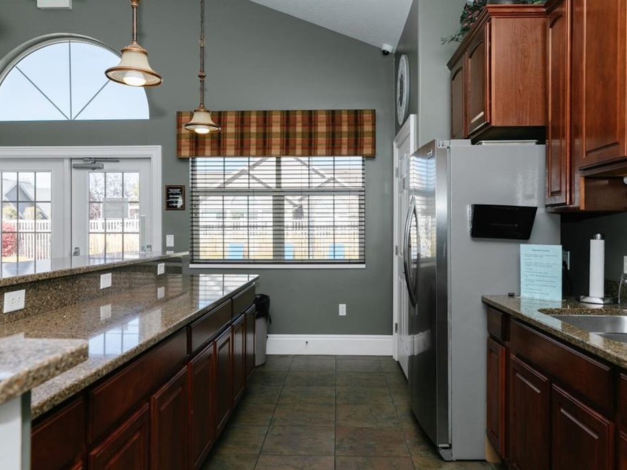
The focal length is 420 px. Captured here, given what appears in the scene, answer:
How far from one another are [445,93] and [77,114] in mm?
3660

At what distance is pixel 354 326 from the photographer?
431cm

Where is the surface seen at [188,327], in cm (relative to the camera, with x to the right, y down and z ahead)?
(-56, 41, 189)

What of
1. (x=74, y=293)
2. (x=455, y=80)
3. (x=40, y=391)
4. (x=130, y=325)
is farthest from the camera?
(x=455, y=80)

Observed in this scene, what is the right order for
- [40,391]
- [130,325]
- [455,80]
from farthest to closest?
[455,80], [130,325], [40,391]

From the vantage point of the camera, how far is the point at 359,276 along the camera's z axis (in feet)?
14.1

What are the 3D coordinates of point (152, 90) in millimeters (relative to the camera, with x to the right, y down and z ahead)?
(-1651, -1476, 4347)

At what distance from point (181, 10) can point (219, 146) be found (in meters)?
1.45

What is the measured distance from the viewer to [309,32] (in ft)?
14.0

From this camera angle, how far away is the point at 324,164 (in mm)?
4320

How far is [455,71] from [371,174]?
4.91 ft

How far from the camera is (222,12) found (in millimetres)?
4319

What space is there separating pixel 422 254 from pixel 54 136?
3.93 meters

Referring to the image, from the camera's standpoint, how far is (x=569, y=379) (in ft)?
4.94

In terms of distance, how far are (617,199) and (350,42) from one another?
3.07 meters

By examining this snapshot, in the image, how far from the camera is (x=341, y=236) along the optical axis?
435 centimetres

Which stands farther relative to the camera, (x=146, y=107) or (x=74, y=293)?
(x=146, y=107)

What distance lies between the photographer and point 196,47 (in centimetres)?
432

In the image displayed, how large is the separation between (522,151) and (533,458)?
1.52 m

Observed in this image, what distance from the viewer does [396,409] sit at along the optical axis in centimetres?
299

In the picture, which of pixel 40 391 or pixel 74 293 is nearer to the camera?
pixel 40 391

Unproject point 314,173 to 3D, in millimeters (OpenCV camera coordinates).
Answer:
(11, -633, 4328)
